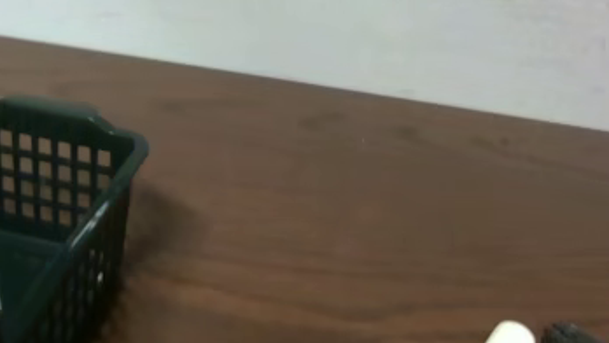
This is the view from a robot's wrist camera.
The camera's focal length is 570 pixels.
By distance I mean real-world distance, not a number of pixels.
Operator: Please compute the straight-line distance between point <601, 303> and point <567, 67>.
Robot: about 29.4 cm
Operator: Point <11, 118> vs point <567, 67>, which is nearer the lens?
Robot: point <11, 118>
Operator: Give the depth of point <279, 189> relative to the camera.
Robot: about 43.9 cm
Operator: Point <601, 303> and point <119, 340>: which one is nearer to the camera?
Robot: point <119, 340>
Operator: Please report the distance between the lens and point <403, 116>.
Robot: about 58.9 cm
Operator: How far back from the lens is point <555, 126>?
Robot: about 62.0 cm
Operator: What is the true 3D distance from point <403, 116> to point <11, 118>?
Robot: about 38.8 cm
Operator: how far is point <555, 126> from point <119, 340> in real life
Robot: about 50.5 cm
